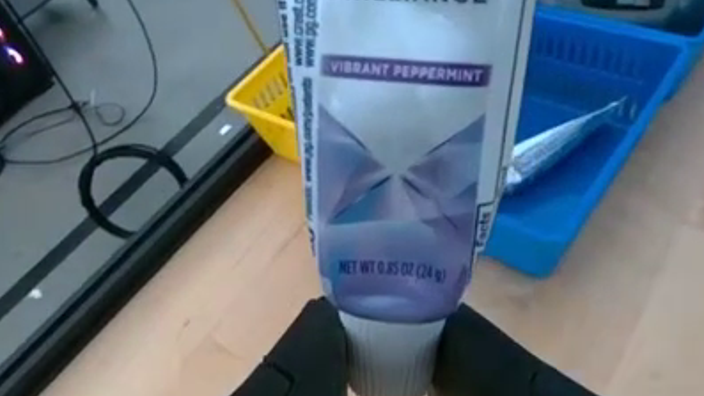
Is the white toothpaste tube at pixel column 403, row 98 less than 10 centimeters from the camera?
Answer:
yes
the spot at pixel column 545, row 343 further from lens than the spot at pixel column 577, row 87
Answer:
no
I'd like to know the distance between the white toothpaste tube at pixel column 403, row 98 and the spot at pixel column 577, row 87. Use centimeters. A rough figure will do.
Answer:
33 centimeters
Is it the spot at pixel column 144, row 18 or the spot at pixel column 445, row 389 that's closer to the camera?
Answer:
The spot at pixel column 445, row 389 is the nearer one.
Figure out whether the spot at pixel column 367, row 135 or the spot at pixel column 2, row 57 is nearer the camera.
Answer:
The spot at pixel column 367, row 135 is the nearer one.
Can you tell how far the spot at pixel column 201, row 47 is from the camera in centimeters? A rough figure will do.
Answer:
About 209 centimeters from the camera.
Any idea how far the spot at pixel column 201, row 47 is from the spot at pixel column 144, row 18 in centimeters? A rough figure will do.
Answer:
approx 42 centimeters
